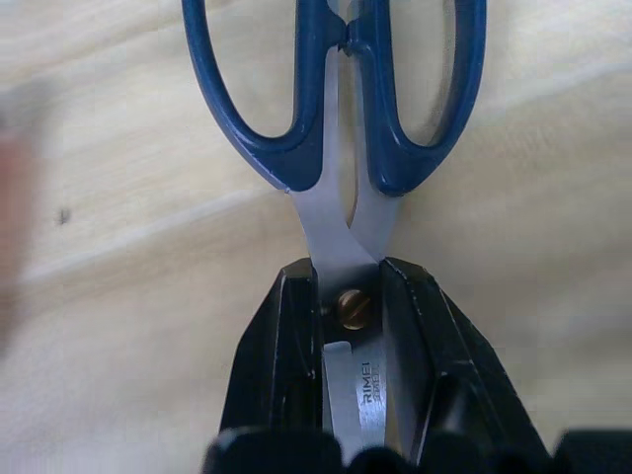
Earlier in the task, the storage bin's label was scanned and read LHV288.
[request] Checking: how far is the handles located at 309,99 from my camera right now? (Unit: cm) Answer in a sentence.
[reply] It's roughly 9.5 centimetres from the lens.
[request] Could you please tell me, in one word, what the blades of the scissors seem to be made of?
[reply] Metal
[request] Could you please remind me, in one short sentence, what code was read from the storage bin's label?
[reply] The storage bin's label read LHV288.
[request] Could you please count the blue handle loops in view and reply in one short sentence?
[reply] There are two blue handle loops.
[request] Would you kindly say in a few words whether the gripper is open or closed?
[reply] Closed on the scissors
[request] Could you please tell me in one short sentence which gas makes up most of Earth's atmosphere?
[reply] Nitrogen makes up most of Earth's atmosphere.
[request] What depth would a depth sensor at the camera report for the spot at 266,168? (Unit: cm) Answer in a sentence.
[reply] It's about 9.2 centimetres away.
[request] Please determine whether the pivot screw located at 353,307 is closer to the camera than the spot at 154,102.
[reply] Yep
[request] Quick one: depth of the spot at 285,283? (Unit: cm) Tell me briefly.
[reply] Looks like 8.2 centimetres.
